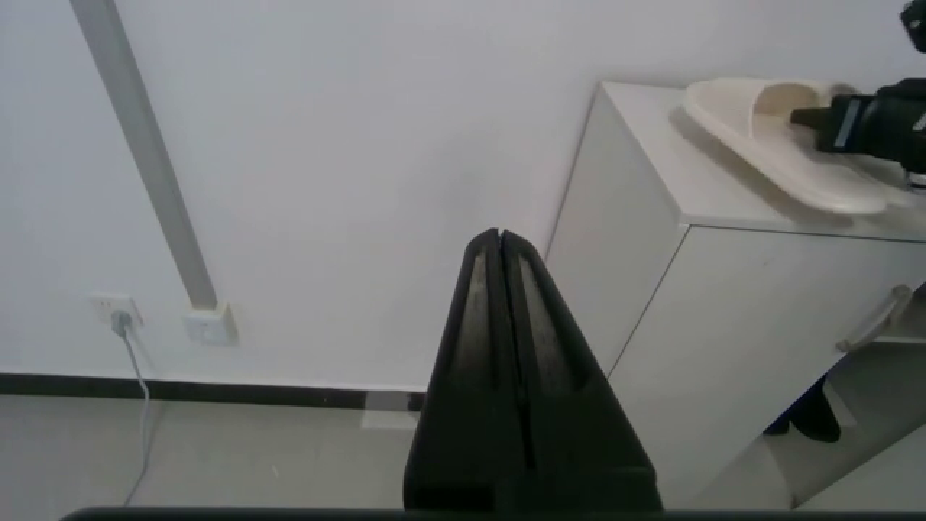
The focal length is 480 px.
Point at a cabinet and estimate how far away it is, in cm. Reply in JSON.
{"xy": [653, 261], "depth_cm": 35.1}
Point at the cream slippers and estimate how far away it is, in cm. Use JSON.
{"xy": [766, 123], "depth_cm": 36.2}
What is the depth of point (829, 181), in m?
0.31
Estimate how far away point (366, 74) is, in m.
0.48
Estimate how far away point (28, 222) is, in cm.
60.1
